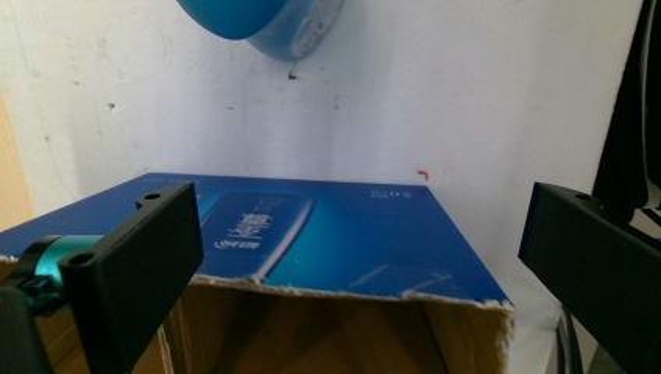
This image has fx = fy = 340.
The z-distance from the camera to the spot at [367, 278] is 14.7 centimetres.
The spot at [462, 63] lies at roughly 26.2 centimetres from the camera.
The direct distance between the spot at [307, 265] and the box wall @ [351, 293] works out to 2.7 centimetres.
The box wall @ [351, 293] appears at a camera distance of 13.6 centimetres.
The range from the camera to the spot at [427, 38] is 25.8 centimetres.
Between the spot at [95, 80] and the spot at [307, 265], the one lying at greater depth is the spot at [95, 80].
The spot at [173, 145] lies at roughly 28.9 centimetres from the camera.
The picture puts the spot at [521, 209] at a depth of 29.3 centimetres.
